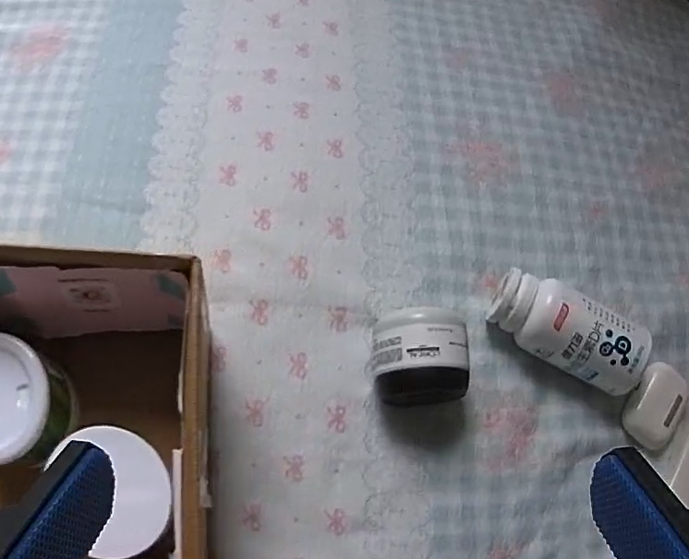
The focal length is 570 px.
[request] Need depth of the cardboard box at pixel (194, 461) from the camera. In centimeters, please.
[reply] 22.2 centimeters
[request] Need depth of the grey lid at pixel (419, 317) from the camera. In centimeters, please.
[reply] 31.2 centimeters
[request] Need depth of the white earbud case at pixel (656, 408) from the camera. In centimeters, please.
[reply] 34.4 centimeters
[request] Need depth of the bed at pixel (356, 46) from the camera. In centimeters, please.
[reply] 43.4 centimeters
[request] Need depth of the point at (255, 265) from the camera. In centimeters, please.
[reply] 35.0 centimeters
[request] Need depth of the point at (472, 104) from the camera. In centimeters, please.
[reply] 43.4 centimeters
